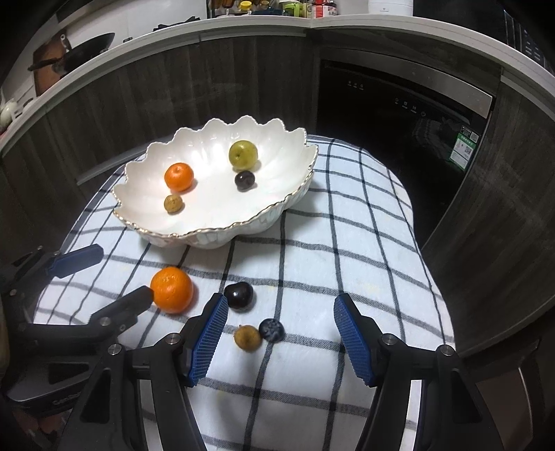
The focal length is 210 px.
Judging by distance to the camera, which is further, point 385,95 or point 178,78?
point 178,78

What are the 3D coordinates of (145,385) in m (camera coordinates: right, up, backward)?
(-0.123, -0.134, -0.132)

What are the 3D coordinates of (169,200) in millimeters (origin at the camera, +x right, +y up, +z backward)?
(-147, 51, -253)

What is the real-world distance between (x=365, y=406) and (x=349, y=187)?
28.3 centimetres

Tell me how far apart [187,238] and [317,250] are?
135mm

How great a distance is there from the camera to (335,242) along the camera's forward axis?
0.238 m

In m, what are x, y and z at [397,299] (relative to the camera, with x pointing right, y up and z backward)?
(0.116, -0.060, -0.184)

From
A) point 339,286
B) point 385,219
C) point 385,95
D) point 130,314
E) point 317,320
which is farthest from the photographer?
point 385,95

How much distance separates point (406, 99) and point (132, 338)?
2.089ft

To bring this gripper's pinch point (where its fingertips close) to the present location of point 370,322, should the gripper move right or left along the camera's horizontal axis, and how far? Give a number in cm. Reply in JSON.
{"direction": "right", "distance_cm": 4.0}

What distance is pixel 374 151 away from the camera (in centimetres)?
54.2

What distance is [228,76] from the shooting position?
0.531m

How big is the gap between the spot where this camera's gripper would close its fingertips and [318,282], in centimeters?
8.5

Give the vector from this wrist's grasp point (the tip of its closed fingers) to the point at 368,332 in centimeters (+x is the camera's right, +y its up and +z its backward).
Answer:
(3.7, -0.4, 4.9)

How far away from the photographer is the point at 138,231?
16.7 centimetres

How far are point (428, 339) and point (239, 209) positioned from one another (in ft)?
0.866

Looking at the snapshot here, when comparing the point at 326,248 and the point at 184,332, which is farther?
the point at 326,248

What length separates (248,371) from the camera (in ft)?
0.497

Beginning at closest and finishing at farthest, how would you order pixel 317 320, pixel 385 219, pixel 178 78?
pixel 317 320
pixel 385 219
pixel 178 78

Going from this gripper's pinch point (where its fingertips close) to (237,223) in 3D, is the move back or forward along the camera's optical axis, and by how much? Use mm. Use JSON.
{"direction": "forward", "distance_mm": 54}

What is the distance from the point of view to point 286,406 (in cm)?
13.1

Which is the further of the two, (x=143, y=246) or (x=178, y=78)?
(x=178, y=78)

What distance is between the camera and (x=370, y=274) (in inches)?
8.15

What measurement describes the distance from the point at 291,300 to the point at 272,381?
3.07 inches

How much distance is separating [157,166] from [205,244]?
0.216 m

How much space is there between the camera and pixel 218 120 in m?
0.339

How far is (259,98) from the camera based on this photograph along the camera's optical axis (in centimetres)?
63.2
